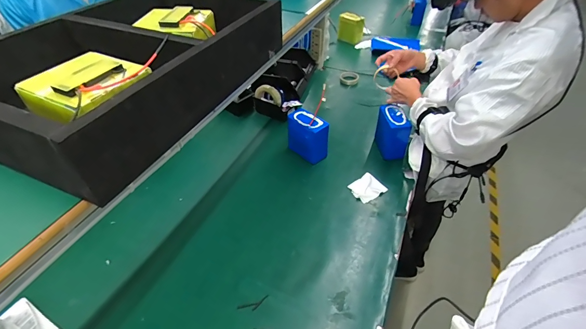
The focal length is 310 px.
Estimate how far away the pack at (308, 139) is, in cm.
113.1
